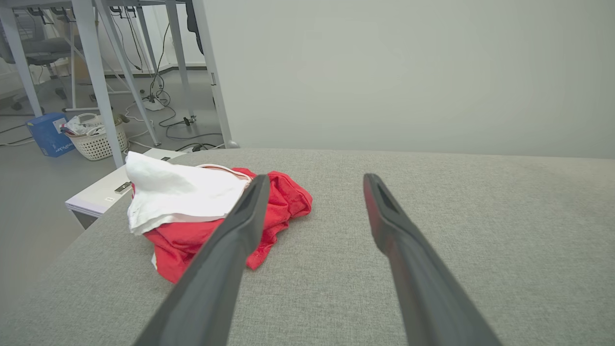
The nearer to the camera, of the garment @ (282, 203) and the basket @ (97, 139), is the garment.
